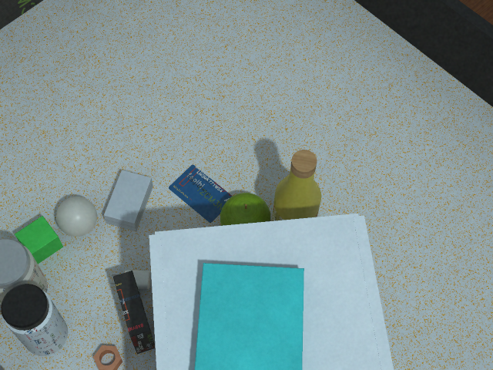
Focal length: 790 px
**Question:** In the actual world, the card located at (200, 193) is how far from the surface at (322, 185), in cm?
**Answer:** 18 cm

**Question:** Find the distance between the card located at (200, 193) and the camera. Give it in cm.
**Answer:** 116 cm

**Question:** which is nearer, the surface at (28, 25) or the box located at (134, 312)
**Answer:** the box located at (134, 312)

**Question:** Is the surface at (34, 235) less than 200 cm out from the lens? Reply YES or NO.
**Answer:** YES

